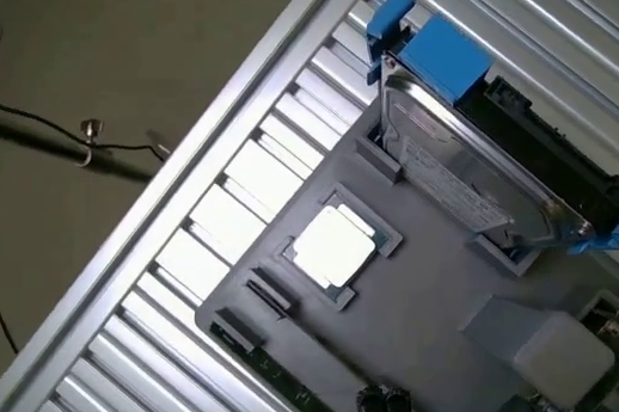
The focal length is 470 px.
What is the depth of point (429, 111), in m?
0.168
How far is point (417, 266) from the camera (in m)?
0.309
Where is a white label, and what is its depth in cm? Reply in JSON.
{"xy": [471, 204], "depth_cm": 23.4}
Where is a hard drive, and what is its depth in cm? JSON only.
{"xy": [486, 159], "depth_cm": 16.7}
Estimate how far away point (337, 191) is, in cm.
30.4
